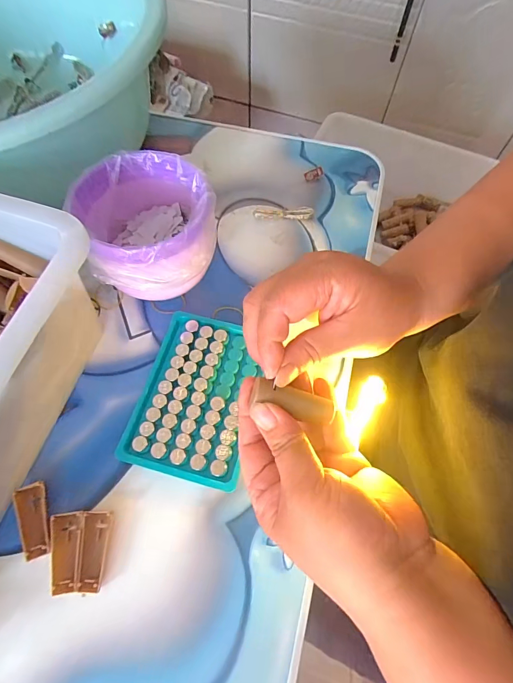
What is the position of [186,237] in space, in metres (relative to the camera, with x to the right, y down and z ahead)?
(-0.051, -0.076, 0.271)

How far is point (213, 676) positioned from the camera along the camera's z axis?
23.0 centimetres

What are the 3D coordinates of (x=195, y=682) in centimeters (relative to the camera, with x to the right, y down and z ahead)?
(-3.8, 21.2, 22.8)

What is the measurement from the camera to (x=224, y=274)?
14.41 inches

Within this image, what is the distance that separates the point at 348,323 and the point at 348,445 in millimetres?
81

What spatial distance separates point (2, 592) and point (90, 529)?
65 millimetres

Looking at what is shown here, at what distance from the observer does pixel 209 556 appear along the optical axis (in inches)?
10.25

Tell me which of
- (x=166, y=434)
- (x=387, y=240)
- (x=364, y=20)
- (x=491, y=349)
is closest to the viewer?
(x=491, y=349)

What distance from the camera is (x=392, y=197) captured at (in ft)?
2.420

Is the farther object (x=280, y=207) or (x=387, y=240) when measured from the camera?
(x=387, y=240)

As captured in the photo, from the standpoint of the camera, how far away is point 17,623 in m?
0.241

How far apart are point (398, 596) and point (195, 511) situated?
0.515 feet

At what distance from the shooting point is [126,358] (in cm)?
32.6

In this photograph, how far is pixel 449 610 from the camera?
16.1 centimetres

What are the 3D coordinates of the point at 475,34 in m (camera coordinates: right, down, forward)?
(0.466, -0.656, 0.783)

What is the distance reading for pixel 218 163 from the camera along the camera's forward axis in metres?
0.428

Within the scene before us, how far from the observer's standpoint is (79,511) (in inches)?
10.46

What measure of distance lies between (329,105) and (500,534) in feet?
3.718

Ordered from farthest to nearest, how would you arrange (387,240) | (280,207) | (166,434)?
(387,240)
(280,207)
(166,434)

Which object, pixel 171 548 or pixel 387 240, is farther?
pixel 387 240

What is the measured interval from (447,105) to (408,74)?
0.410 ft

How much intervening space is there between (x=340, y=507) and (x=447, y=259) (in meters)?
0.176

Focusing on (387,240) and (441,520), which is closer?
(441,520)
